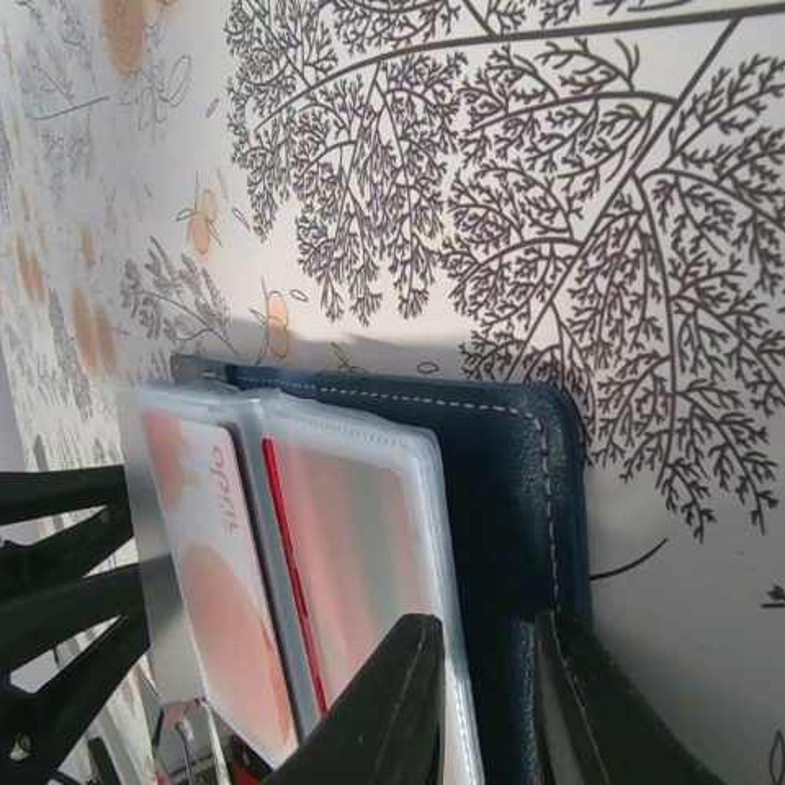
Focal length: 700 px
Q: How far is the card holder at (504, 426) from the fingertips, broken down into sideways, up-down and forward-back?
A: 0 mm to the right / 27 mm up / 13 mm forward
